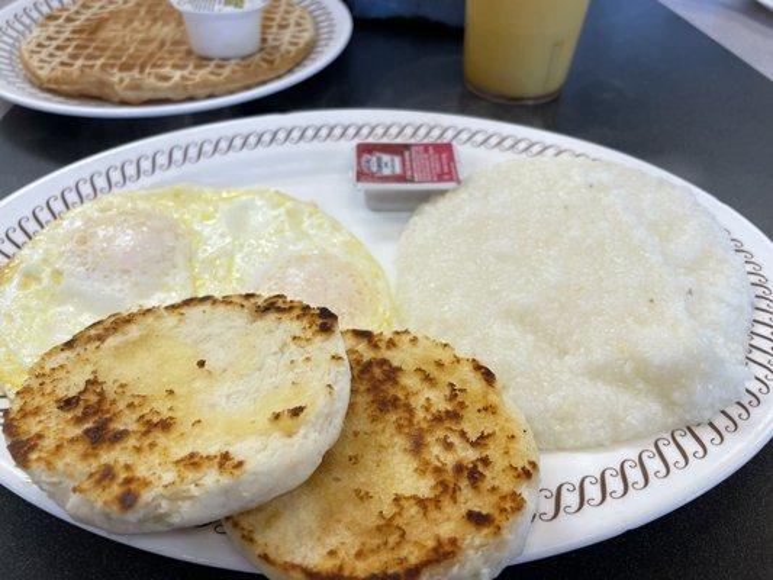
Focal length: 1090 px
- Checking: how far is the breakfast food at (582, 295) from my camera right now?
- 406 mm
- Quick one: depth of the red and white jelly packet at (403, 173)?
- 470 mm
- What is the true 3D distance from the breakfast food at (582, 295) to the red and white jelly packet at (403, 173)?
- 105 mm
